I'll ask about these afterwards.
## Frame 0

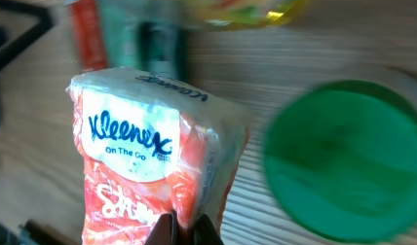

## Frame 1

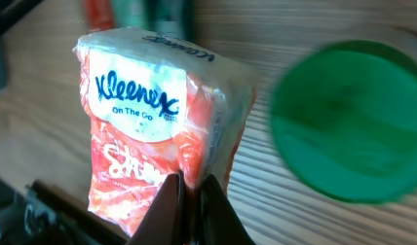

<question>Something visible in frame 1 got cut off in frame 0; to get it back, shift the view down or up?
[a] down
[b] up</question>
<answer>[a] down</answer>
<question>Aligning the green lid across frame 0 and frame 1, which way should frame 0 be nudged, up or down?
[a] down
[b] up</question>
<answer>[b] up</answer>
